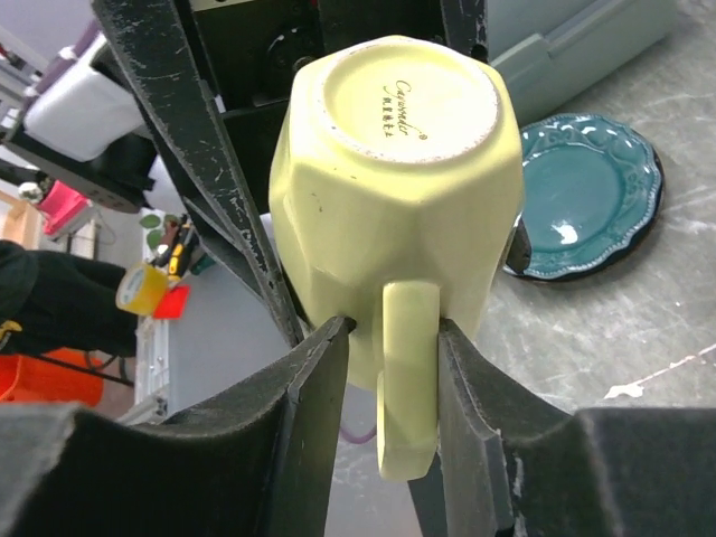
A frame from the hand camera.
**how far is it the surface at (65, 375) to the surface at (445, 166)
A. 0.336 m
B. 1.354 m
C. 2.717 m
D. 0.675 m**
C

**Along the viewing direction, how far away is the surface at (431, 129)?
A. 0.202 m
B. 0.071 m
C. 0.120 m
D. 0.342 m**
C

**how far away is the surface at (363, 451) from the camera in this shot
A. 0.571 m
B. 0.994 m
C. 0.328 m
D. 1.732 m**
A

**Taking the surface at (445, 166) as the closer one, how much farther is the surface at (65, 375)?
A. 2.284 m
B. 8.094 m
C. 1.213 m
D. 4.300 m**
A

